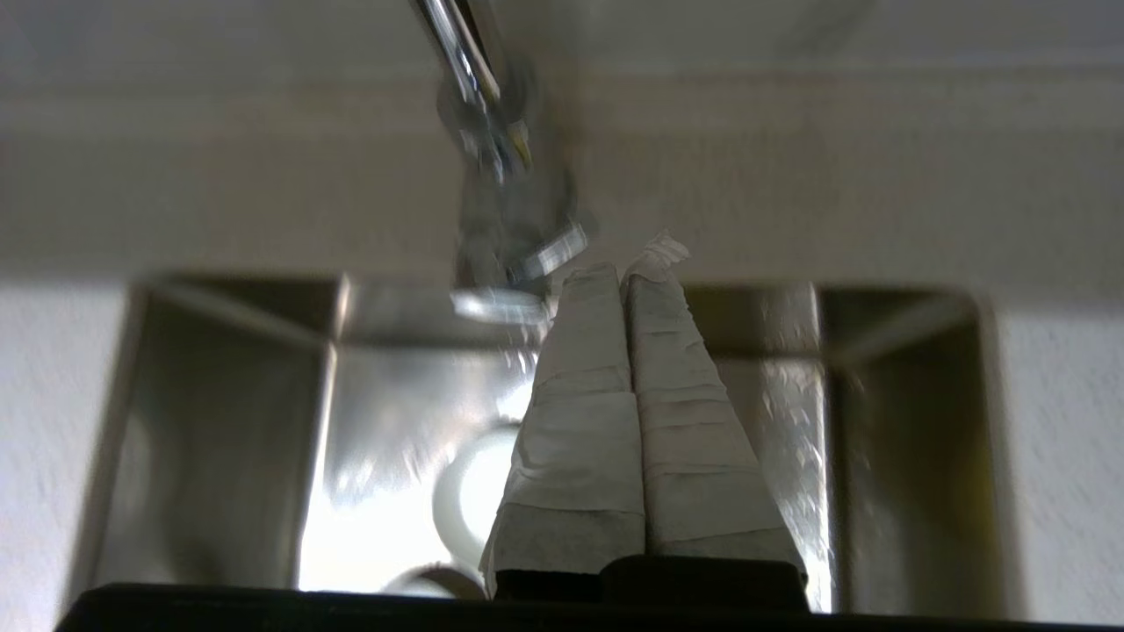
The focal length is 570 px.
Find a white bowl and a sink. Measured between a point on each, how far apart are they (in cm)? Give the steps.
White bowl: at (465, 499), depth ≈ 50.3 cm
Sink: at (220, 420), depth ≈ 44.8 cm
Difference in the image plane ≈ 20.2 cm
Depth difference = 50.3 - 44.8 = 5.5 cm
Total distance = √(difference in the image plane² + depth difference²) = √(20.2² + 5.5²) = 20.9 cm
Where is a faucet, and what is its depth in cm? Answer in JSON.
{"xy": [500, 202], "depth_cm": 26.5}
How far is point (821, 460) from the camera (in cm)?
49.0
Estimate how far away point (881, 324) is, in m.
0.387
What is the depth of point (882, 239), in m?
0.315
